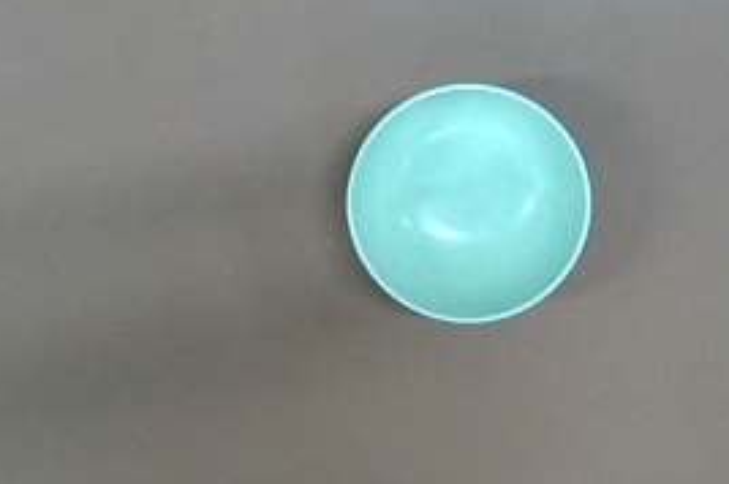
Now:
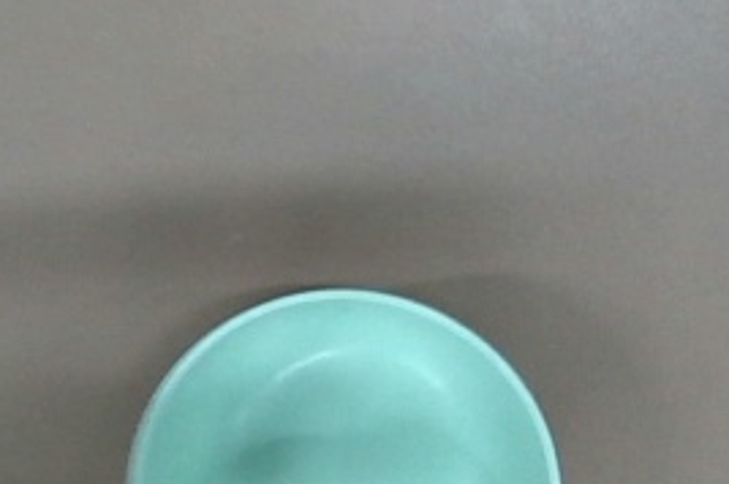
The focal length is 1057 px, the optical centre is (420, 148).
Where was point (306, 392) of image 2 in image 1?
[436, 154]
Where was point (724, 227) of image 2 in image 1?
[675, 32]
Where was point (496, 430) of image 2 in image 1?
[550, 161]
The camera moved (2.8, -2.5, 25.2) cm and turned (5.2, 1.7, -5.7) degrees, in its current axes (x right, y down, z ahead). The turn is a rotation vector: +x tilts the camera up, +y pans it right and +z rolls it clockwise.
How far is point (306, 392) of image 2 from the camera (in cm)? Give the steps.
Same point in image 1: (436, 154)
Lens distortion: small
Corrected for the turn = (436, 154) rotated by (-5.2, -1.7, 5.7) degrees = (399, 250)
Disparity in y = 250 - 392 = -142 px
Pixels from centre = 250 - 148 = 102 px
Depth = (focal length × move down - pixels from centre × move ahead) / disparity = (1057 × (-2.5) - 102 × 25.2) / (-142) = (-2642.5 - 2570.4) / (-142) = -5212.9 / (-142) = 36.7 cm
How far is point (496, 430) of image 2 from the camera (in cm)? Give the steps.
Same point in image 1: (550, 161)
Lens distortion: small
Corrected for the turn = (550, 161) rotated by (-5.2, -1.7, 5.7) degrees = (512, 268)
Disparity in y = 268 - 430 = -162 px
Pixels from centre = 268 - 148 = 120 px
Depth = (focal length × move down - pixels from centre × move ahead) / disparity = (1057 × (-2.5) - 120 × 25.2) / (-162) = (-2642.5 - 3024) / (-162) = -5666.5 / (-162) = 35.0 cm
